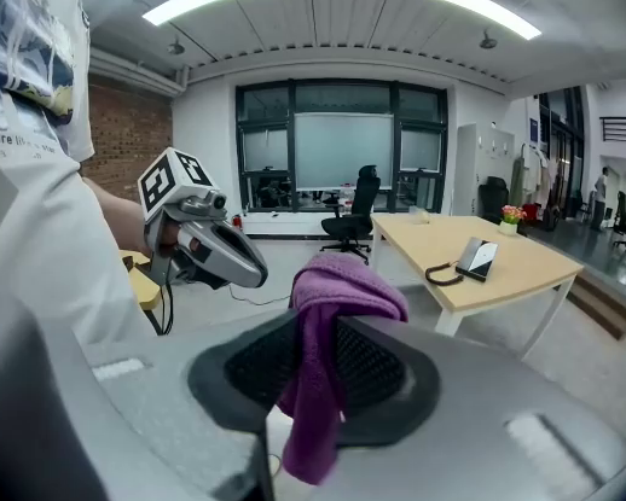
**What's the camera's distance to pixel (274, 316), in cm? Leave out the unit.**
10

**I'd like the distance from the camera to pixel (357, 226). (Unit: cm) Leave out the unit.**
193

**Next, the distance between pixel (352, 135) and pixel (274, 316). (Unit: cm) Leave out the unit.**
294

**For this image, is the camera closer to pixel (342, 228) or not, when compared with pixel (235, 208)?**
Yes

